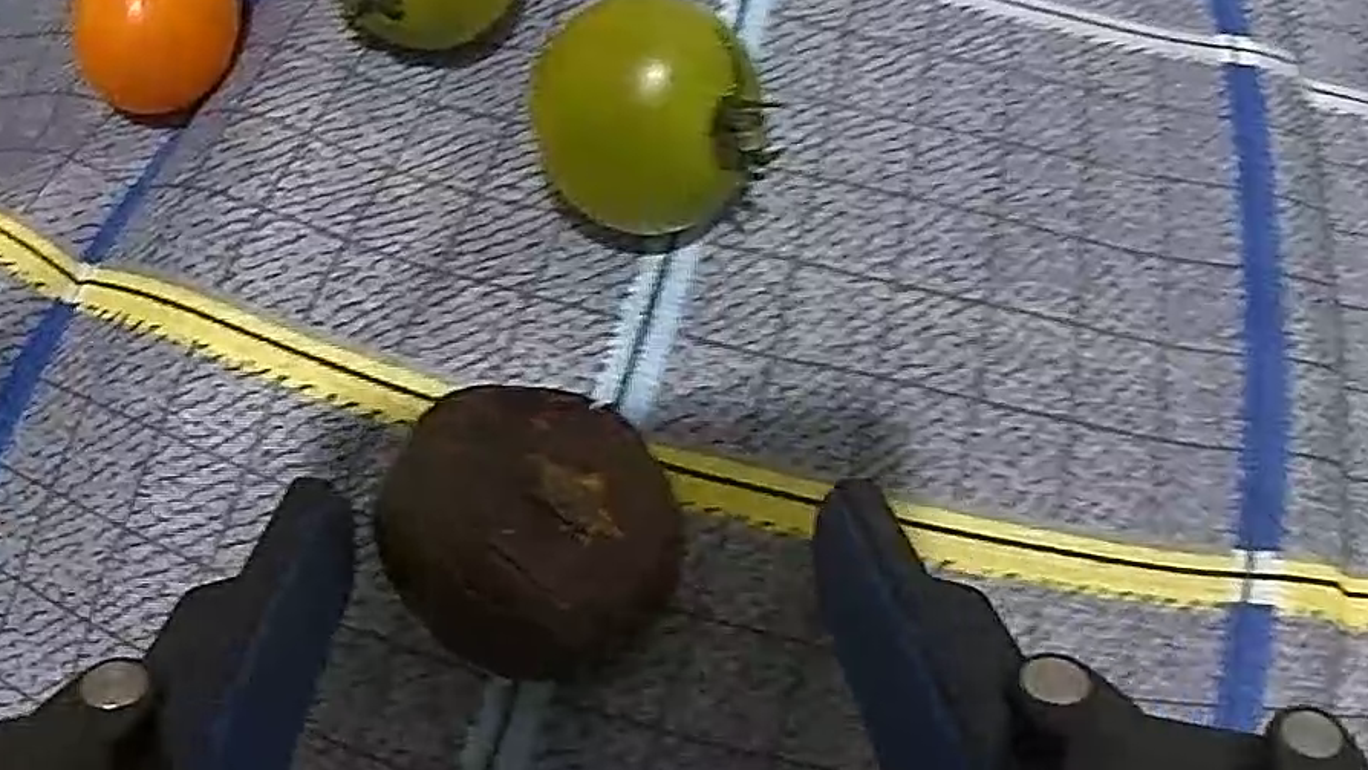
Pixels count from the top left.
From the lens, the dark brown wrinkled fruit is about 4 inches away.
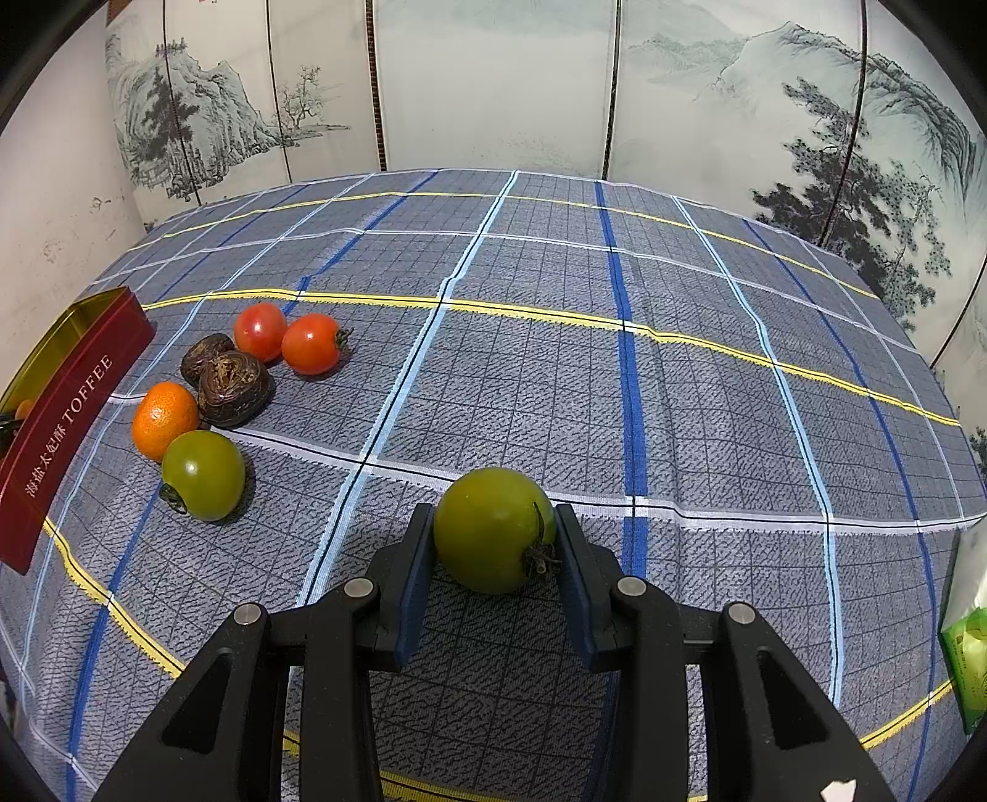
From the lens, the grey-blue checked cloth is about 6 inches away.
